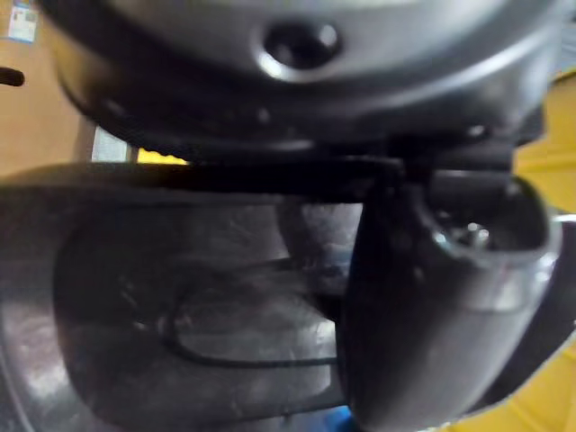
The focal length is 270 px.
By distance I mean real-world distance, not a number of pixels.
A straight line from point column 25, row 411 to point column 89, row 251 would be 4.9 cm long.
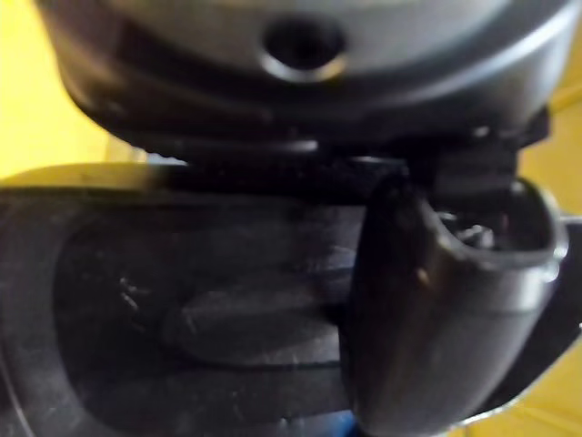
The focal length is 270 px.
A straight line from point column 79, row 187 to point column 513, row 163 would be 9.4 cm long.
